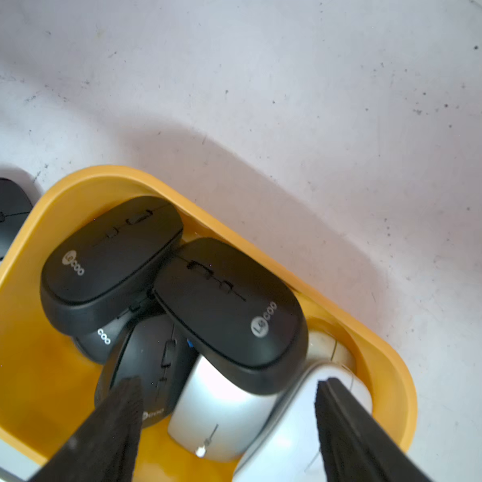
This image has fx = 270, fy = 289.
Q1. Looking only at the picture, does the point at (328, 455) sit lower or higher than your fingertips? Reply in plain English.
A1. In the picture, the point at (328, 455) appears lower than the fingertips.

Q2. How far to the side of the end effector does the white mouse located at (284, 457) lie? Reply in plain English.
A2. Roughly 2.9 cm right.

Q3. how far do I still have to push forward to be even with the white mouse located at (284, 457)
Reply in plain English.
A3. Estimated 3.3 cm.

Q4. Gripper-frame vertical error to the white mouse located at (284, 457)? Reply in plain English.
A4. Shift 10.2 cm down.

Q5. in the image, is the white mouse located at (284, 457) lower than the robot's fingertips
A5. Yes.

